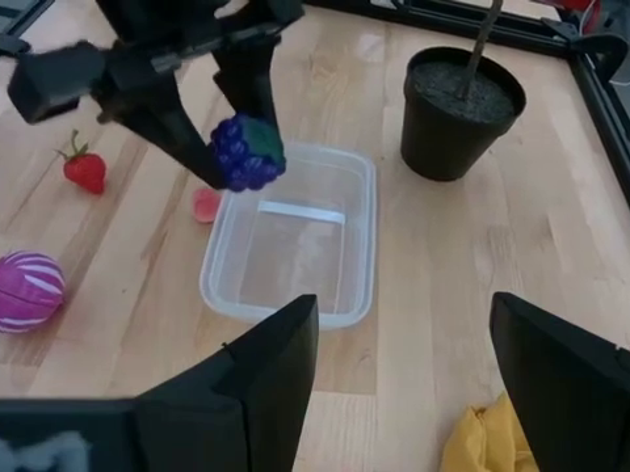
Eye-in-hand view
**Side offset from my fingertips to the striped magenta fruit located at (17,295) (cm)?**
left: 23.3 cm

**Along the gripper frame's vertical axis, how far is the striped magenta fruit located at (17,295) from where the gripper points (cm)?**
down: 7.5 cm

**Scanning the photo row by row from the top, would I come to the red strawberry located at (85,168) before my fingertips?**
yes

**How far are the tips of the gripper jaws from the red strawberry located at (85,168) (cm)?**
35.8 cm

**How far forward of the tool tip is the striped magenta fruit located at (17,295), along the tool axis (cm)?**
14.5 cm

